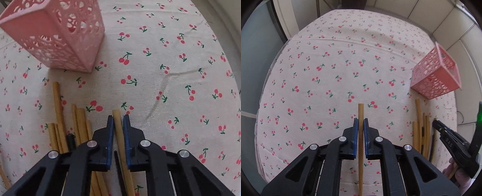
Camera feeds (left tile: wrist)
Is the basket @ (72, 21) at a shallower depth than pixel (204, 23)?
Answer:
Yes
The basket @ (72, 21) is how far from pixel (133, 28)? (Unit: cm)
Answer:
Around 10.0 cm
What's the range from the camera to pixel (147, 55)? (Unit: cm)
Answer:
Around 14.2 cm
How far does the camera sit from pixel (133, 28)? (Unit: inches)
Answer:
Around 6.0 in
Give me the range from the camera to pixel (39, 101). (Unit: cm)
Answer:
Around 13.9 cm
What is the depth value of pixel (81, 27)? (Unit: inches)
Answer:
Around 3.7 in
